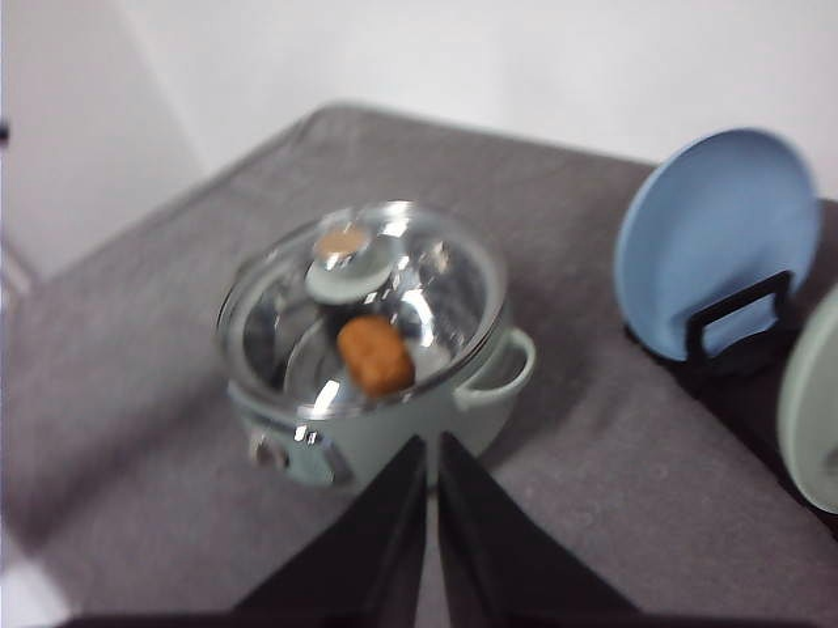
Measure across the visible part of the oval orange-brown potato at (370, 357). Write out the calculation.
True size ≈ 5.1 cm
Edge pixels: (349, 367), (403, 342)
Size in the image = √((403 - 349)² + (367 - 342)²) = 60 px
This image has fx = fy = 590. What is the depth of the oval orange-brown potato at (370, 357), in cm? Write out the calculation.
Depth = focal length × true size / size in the image = 590 × 5.1 / 60 = 50.1 cm
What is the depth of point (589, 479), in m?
0.480
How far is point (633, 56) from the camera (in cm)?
71.0
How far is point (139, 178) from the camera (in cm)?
141.0
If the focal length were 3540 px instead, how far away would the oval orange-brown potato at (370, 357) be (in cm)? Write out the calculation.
Depth = focal length × true size / size in the image = 3540 × 5.1 / 60 = 300.9 cm
